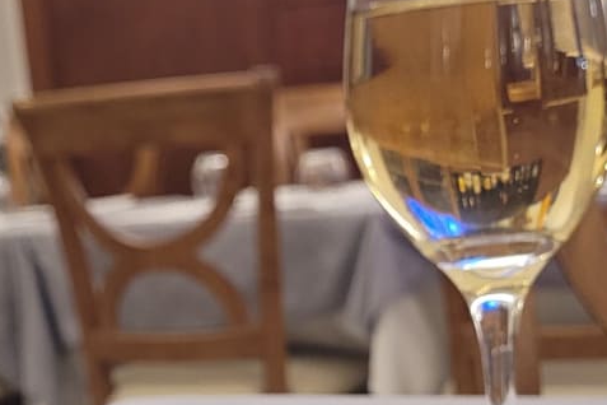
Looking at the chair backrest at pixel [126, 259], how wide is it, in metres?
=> 0.425
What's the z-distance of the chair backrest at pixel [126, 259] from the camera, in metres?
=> 3.261
